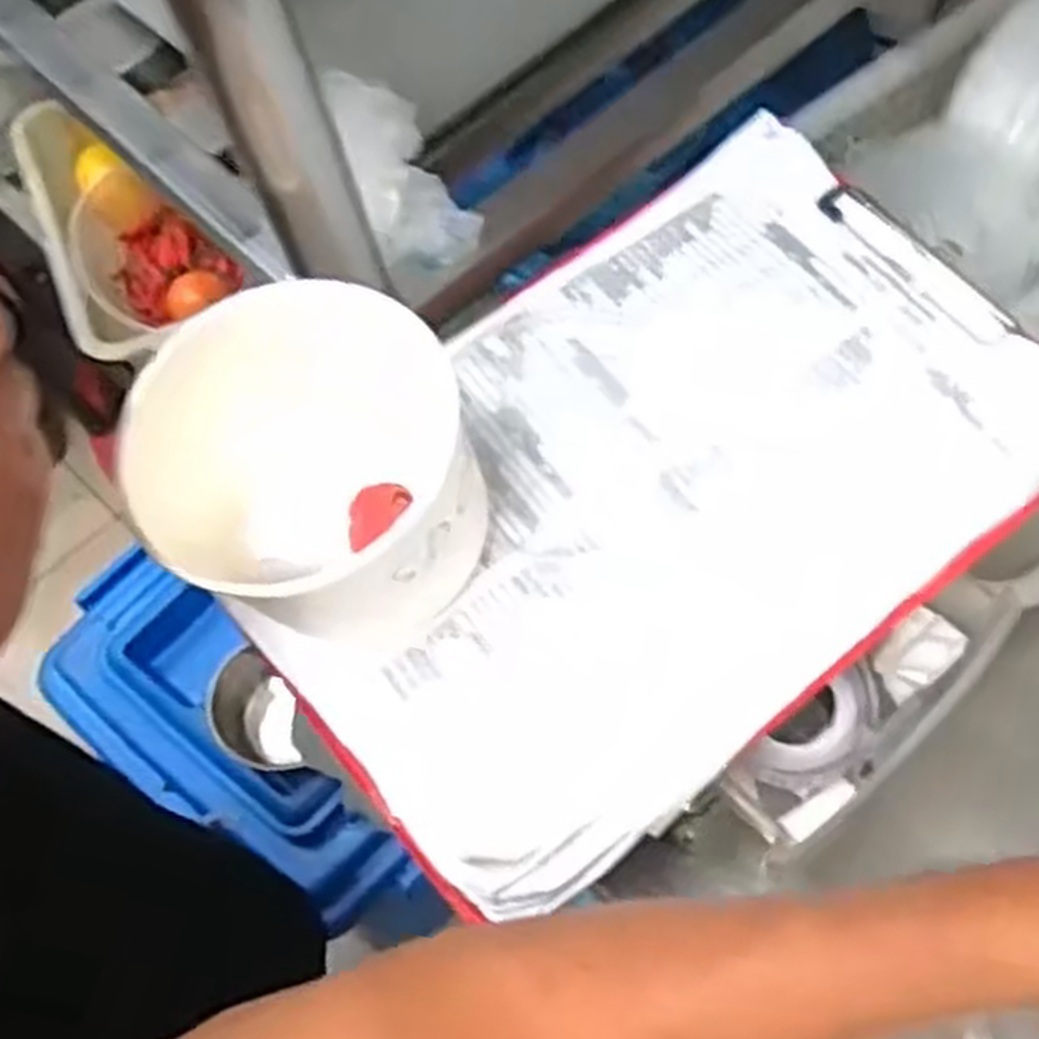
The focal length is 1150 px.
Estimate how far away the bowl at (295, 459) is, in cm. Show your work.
Endpoints: (115, 464), (479, 464)
True size ~ 13.9 cm
Apparent size = 479 - 115 = 364 px
Depth = focal length * true size / apparent size = 1150 * 13.9 / 364 = 43.9 cm
